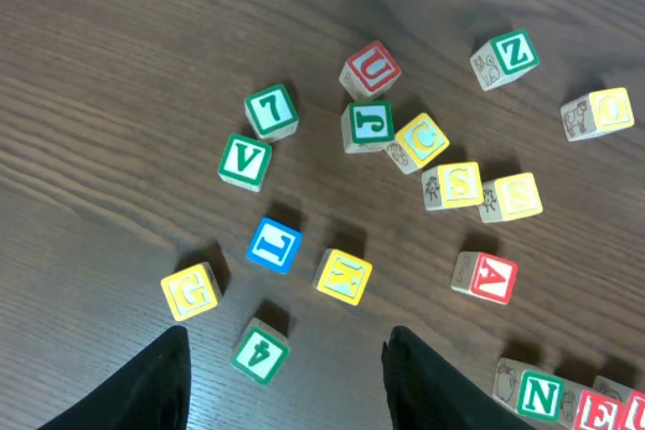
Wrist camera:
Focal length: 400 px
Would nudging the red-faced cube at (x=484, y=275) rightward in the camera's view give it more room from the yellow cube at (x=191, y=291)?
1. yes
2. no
1
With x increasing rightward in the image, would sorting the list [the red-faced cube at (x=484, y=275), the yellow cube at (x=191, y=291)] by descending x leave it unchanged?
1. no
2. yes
2
